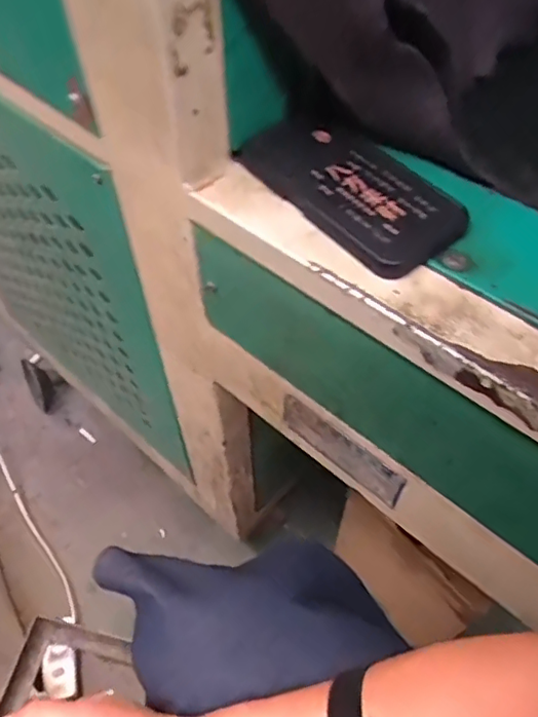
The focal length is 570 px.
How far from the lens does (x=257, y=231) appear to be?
0.395 metres

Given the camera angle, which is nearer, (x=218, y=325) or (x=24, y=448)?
(x=218, y=325)

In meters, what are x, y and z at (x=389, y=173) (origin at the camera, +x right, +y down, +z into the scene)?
(0.084, -0.129, 0.399)

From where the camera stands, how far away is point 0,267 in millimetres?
1018

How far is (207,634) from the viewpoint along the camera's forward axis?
0.381 m

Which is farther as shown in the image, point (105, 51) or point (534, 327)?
point (105, 51)

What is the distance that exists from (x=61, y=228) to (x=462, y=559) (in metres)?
0.541

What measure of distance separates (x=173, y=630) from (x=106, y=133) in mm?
369

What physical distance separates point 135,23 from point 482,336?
278 mm

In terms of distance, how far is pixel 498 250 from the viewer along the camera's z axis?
0.371 metres

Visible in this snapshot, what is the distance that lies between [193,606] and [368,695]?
0.130m

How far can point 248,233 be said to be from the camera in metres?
0.397

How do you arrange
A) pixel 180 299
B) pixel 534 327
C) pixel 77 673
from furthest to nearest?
1. pixel 77 673
2. pixel 180 299
3. pixel 534 327

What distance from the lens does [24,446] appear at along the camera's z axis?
1296 millimetres

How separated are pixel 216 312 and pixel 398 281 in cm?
20.0

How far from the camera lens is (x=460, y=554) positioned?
1.538ft

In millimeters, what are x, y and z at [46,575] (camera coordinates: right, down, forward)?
(-435, 425, 1123)

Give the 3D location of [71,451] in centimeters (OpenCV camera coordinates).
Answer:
(-44.7, 21.0, 129.9)

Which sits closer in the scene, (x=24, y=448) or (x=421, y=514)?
(x=421, y=514)

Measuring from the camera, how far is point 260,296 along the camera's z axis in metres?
0.445

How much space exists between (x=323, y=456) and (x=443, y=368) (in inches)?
8.81

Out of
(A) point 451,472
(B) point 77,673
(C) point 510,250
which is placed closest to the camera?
(C) point 510,250

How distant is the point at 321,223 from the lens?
38.6 cm
